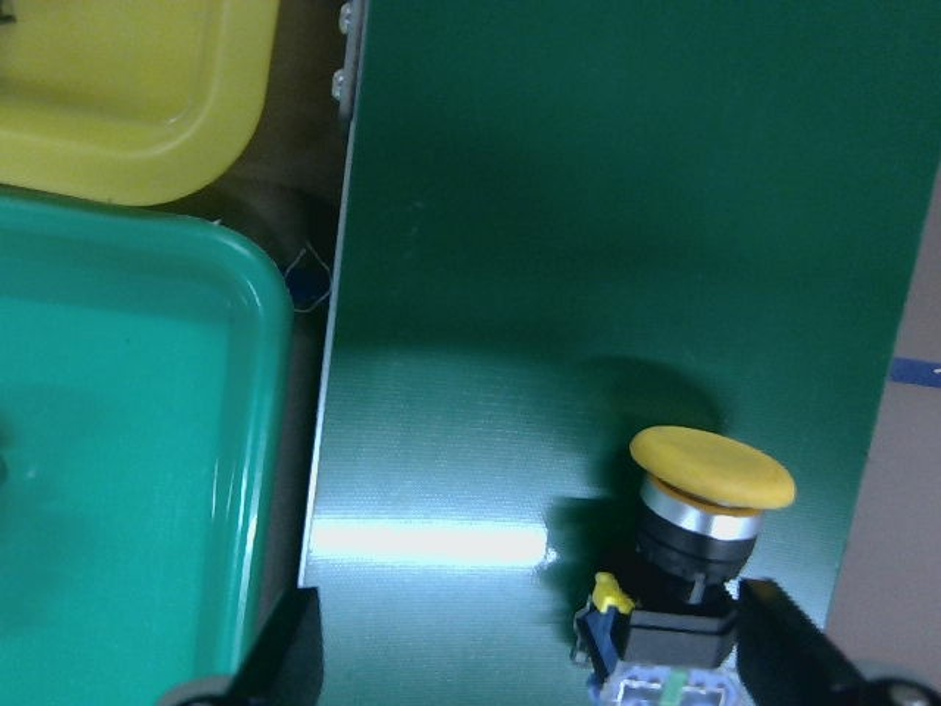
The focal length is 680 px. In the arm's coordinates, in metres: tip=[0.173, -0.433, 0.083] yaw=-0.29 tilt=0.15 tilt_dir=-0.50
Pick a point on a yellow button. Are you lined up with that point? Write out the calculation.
Yellow button: at (710, 466)
Where the gripper would land: (508, 564)
Error right in the picture ~ 0.043 m
Error up in the picture ~ 0.032 m
Picture right, in the arm's axes = (cos(yaw), sin(yaw)) = (cos(-0.29), sin(-0.29)) = (0.958, -0.286)
Picture up, in the arm's axes = (-sin(yaw), cos(yaw)) = (0.286, 0.958)
Move = error right * picture right + error up * picture up = 0.043 * (0.958, -0.286) + 0.032 * (0.286, 0.958) = (0.050, 0.018) m
Target = tip + move = (0.173, -0.433) + (0.050, 0.018) = (0.223, -0.415) m
Length of the move = sqrt(0.050**2 + 0.018**2) = 0.053 m
Lined up (within 0.02 m)? 0.053 >= 0.02, so no
